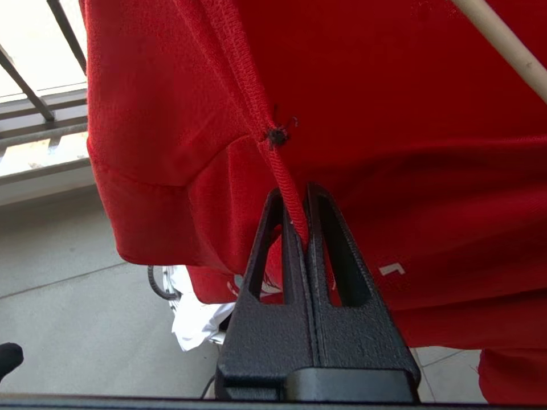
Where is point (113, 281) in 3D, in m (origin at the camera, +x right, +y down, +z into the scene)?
(-0.507, 0.242, 1.147)

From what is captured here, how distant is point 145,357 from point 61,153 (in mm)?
637

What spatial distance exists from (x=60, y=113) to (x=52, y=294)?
55.7 cm

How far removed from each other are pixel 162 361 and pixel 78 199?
584mm

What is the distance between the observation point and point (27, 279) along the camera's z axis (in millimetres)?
1106

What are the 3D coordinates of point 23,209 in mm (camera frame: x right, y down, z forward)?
(-798, 16, 1154)

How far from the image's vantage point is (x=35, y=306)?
3.579ft

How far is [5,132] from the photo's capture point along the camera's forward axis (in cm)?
88.6

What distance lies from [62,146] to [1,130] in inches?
5.24

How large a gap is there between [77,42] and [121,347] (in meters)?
0.841

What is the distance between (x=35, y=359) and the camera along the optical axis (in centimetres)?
104.9

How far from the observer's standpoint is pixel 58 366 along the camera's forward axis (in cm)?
105.3

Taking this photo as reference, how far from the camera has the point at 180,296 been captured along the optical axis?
83.1cm

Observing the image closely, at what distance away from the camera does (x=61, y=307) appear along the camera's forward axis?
110.2cm

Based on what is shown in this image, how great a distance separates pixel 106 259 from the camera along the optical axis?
3.808 ft

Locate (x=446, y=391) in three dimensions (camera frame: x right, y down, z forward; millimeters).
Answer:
(570, 618, 1221)

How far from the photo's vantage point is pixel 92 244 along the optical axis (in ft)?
3.823
